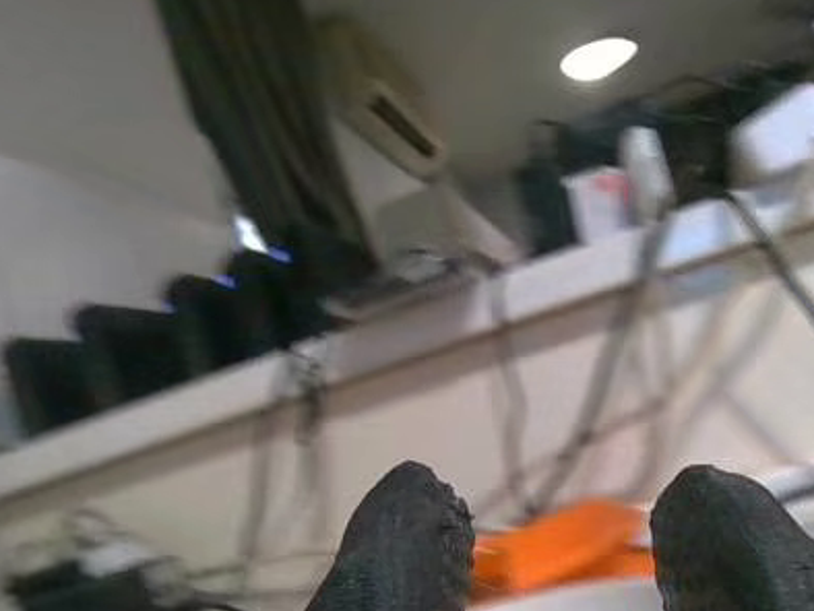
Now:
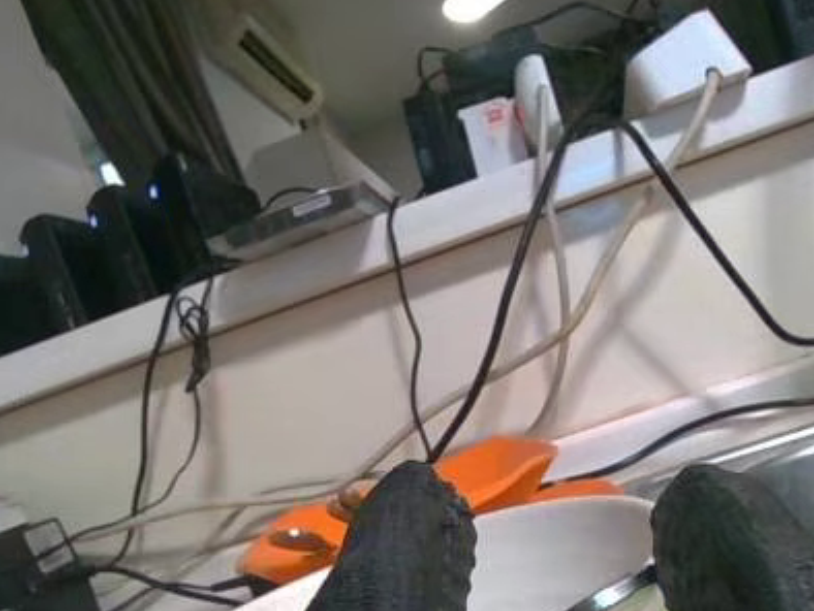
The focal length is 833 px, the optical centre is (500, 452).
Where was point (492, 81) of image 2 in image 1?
[605, 150]
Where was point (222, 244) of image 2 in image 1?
[337, 306]
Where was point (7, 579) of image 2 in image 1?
[127, 610]
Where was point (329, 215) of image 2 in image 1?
[435, 281]
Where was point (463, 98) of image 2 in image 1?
[579, 164]
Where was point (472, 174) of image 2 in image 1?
[575, 240]
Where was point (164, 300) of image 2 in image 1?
[281, 356]
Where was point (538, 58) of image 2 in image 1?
[645, 131]
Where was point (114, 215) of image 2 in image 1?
[248, 278]
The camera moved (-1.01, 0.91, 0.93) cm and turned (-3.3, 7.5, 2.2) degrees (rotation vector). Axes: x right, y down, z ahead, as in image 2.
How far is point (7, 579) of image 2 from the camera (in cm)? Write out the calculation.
In image 1: (127, 610)
Lens distortion: small
With the camera's turn undone = (127, 610) rotated by (3.3, -7.5, -2.2) degrees = (-2, 587)
Parallax in x = -2 - 7 = -9 px, too small to triangulate
Depth by eye ~ 60.2 cm
